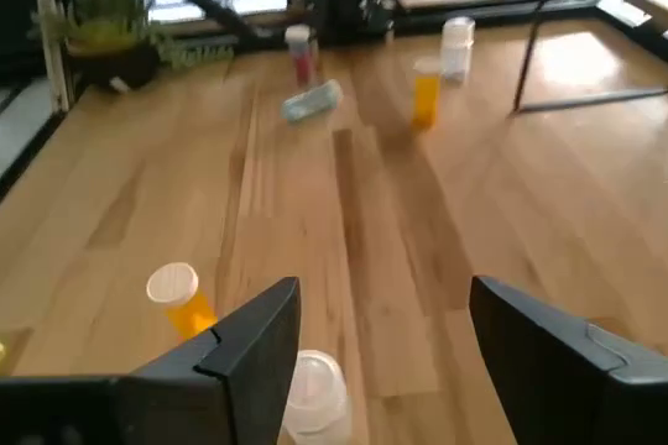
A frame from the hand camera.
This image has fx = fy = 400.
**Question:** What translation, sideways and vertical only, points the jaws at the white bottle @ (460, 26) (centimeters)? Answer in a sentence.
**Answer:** Slide 10.7cm to the right and 10.5cm up.

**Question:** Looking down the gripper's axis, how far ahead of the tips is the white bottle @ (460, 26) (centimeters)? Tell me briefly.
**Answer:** Estimated 39.6cm.

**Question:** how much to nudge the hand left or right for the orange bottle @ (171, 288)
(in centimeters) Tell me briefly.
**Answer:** Estimate: 11.0cm to the left.

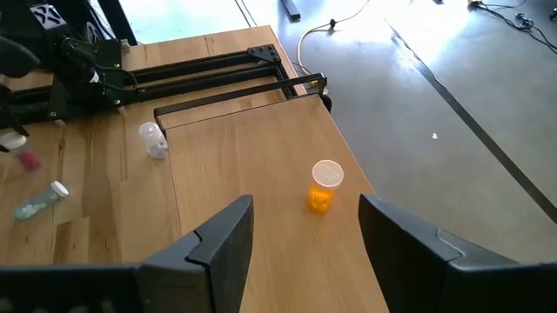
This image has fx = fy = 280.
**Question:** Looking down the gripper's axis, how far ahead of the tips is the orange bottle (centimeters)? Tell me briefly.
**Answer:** Estimated 11.9cm.

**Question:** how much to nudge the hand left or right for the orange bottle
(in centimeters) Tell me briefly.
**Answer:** Estimate: 2.5cm to the right.

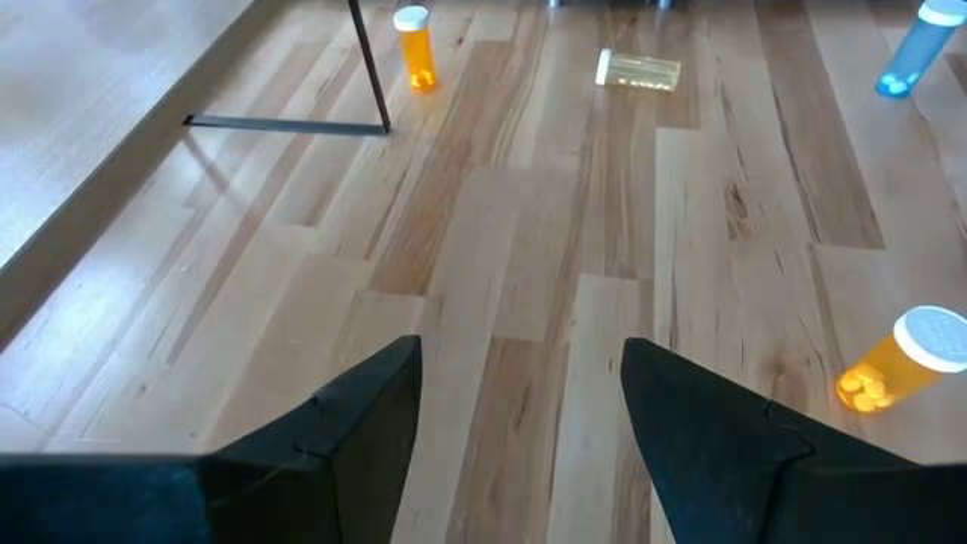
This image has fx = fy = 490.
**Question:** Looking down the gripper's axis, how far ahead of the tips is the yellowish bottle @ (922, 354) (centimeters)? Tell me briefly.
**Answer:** Estimated 7.1cm.

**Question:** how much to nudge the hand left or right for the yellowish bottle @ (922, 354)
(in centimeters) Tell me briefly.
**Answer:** Estimate: 15.9cm to the right.

